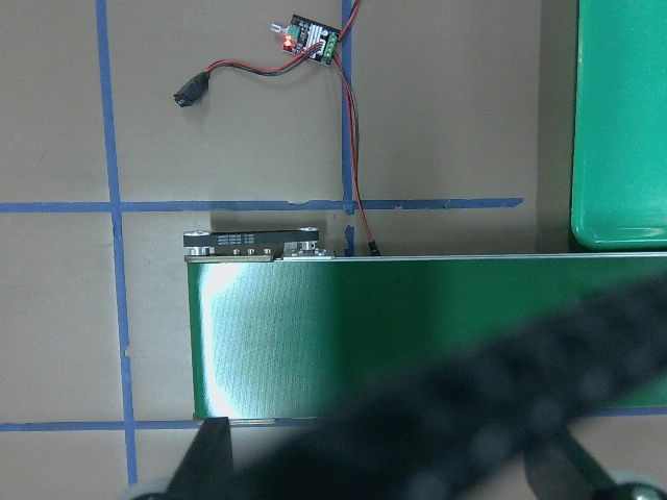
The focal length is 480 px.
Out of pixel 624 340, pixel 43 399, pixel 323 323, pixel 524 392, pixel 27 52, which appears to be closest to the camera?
pixel 524 392

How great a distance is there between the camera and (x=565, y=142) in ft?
1.658

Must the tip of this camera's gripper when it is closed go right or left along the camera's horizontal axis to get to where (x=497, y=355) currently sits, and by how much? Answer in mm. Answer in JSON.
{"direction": "right", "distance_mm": 42}

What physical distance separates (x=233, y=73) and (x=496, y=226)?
314 millimetres

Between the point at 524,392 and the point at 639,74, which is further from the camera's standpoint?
the point at 639,74

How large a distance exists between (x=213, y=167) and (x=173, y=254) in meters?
0.101

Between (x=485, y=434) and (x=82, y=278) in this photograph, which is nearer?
(x=485, y=434)

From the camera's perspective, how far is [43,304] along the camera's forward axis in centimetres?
50.8

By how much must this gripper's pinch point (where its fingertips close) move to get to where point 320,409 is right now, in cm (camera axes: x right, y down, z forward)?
(-2.7, 9.0, 29.2)

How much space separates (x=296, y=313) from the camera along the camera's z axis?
442 mm

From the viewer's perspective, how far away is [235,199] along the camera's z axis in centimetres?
50.0

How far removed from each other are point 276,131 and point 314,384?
0.254 meters

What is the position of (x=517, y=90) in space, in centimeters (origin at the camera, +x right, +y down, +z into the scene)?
(18.6, -16.7, 49.7)

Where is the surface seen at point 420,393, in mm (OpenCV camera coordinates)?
(24, 41, 140)

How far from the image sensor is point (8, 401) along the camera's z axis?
1.709 feet

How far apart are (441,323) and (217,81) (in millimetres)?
323

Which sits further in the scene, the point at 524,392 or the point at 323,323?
the point at 323,323

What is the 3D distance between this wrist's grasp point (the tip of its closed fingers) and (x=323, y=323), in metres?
0.285

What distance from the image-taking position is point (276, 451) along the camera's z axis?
4.74 inches

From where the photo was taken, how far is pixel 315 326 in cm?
44.4

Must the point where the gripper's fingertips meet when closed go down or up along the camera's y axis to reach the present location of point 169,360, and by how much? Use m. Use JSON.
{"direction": "down", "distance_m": 0.060}

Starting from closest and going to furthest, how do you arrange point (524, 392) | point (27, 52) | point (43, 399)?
point (524, 392) < point (27, 52) < point (43, 399)

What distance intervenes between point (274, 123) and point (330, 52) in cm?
8.9

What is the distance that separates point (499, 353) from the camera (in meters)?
0.165

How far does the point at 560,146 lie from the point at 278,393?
380mm

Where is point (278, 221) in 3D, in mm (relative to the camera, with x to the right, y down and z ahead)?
(-60, -32, 505)

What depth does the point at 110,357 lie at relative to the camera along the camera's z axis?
51.8cm
